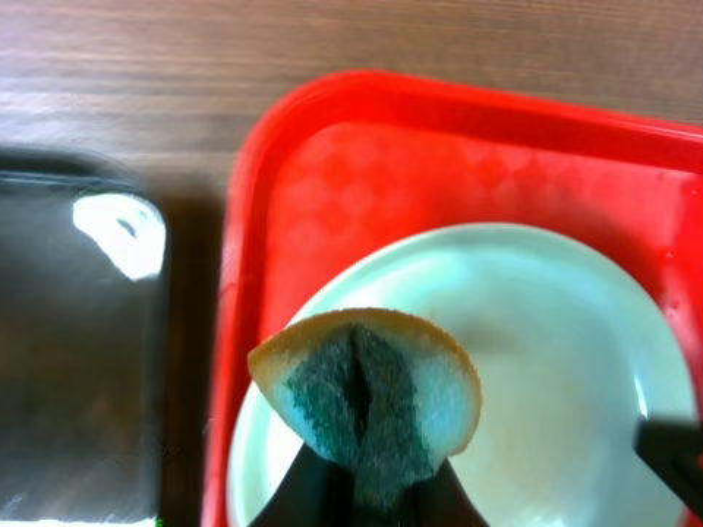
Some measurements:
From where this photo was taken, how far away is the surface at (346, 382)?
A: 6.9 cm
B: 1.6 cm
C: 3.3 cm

A

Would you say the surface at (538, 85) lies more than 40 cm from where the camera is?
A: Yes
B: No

B

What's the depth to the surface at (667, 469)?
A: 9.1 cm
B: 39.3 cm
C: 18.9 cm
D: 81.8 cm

C

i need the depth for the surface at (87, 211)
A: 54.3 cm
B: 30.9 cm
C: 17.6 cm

C

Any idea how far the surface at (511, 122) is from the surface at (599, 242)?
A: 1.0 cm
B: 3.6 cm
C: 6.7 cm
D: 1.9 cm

C

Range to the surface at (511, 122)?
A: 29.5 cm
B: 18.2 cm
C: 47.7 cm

B

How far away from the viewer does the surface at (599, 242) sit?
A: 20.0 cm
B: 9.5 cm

A

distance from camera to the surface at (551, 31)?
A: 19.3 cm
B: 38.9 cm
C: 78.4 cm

A

